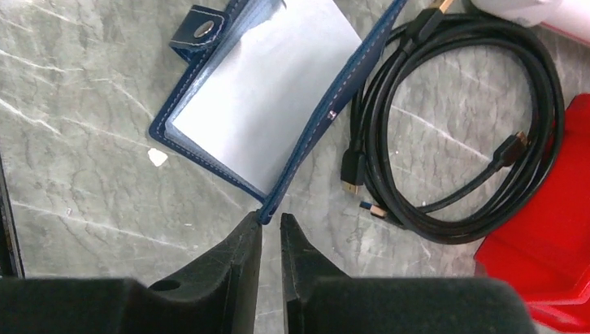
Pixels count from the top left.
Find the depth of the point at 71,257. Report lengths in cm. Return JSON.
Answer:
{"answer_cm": 18.9}
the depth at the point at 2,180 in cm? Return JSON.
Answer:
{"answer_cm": 16.9}
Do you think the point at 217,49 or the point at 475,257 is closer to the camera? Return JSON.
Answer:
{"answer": "point at 217,49"}
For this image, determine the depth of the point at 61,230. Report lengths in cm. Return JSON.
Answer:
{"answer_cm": 18.3}
